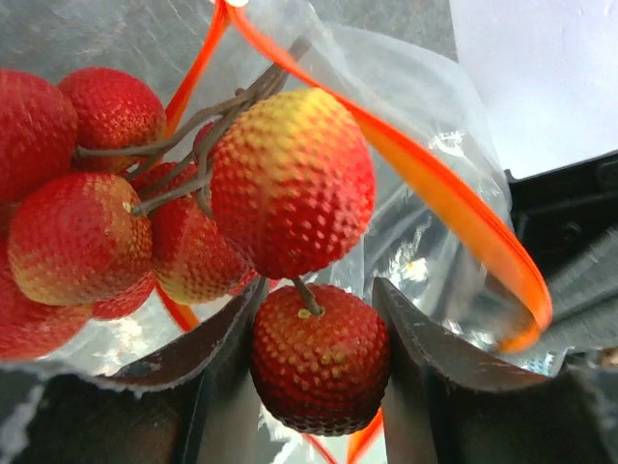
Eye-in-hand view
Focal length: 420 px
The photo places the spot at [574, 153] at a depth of 622 millimetres.
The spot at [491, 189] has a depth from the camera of 160 millimetres.
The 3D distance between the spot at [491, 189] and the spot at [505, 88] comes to 559 millimetres.
